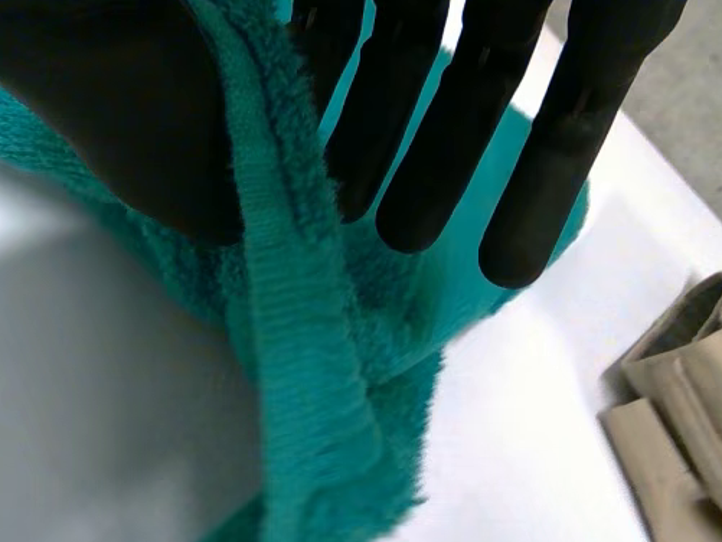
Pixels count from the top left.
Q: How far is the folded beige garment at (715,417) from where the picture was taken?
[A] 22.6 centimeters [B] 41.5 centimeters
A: A
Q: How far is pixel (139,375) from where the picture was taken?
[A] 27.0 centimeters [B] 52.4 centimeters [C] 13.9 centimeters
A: C
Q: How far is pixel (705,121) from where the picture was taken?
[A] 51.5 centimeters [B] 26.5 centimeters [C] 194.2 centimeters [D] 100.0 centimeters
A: A
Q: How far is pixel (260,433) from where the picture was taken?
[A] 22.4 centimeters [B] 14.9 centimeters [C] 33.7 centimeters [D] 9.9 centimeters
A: B
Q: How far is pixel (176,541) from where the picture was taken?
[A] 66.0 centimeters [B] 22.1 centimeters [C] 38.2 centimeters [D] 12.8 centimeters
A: D
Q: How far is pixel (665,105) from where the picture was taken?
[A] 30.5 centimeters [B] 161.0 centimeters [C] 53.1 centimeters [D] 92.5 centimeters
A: C
